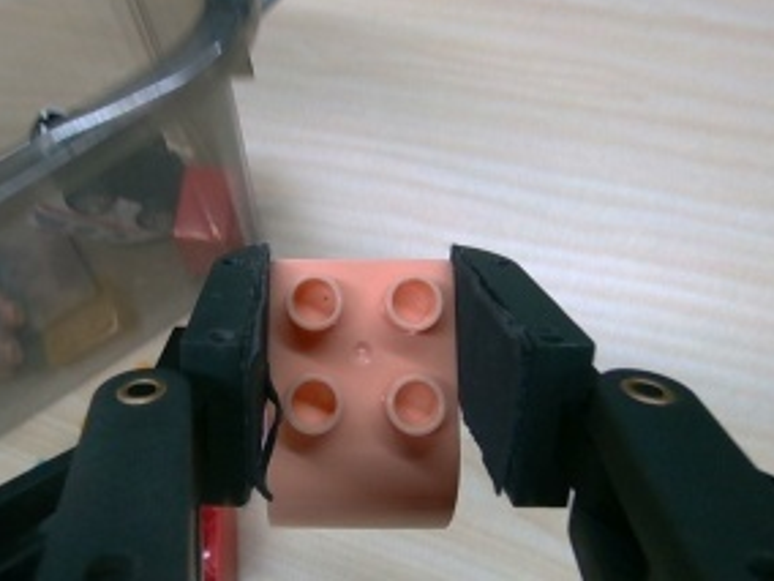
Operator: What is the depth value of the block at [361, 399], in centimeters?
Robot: About 9.3 centimeters
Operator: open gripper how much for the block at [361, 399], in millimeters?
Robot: About 28 millimeters
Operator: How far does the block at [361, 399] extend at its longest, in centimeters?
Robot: About 4.2 centimeters
